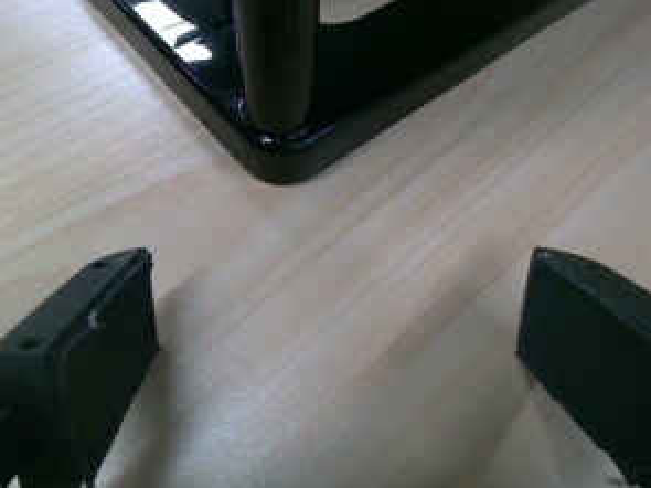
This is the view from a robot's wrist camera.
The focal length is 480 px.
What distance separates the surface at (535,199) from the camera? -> 0.125 metres.
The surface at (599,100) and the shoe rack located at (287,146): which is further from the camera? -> The surface at (599,100).
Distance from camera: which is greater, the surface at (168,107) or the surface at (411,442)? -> The surface at (168,107).
